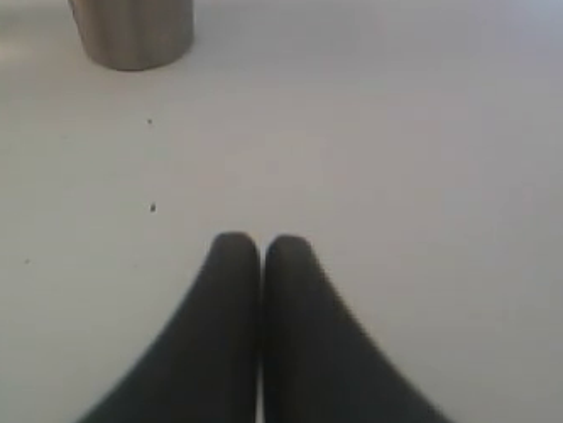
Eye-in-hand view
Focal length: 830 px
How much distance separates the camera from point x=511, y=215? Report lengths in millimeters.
339 mm.
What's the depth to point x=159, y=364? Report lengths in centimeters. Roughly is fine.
8 cm.
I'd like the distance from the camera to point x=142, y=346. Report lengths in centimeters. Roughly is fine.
30 cm.
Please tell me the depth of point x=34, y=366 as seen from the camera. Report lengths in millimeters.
296 mm.
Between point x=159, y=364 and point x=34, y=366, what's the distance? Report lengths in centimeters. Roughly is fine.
23 cm.
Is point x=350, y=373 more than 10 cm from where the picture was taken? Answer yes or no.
No.
